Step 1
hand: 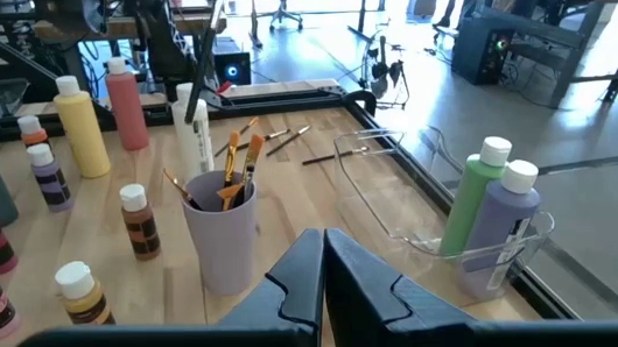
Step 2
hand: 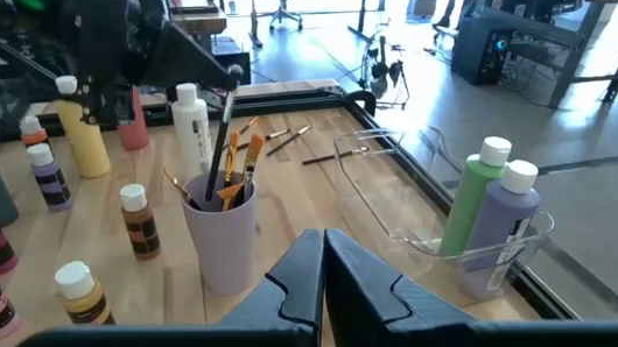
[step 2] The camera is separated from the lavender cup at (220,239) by 38.2 centimeters.
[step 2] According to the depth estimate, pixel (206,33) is 162.8 centimeters from the camera.
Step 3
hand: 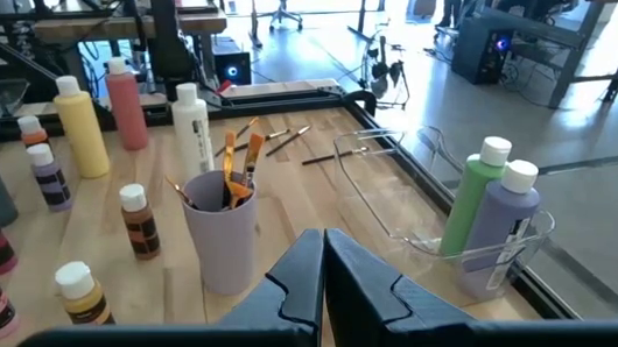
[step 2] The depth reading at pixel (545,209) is 194.3 centimeters.
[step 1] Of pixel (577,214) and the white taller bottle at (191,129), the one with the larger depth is pixel (577,214).
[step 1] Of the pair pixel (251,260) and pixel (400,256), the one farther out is pixel (400,256).
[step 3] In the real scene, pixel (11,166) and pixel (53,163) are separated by 20.6 centimeters, point to point.
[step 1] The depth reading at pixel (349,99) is 87.6 centimeters.
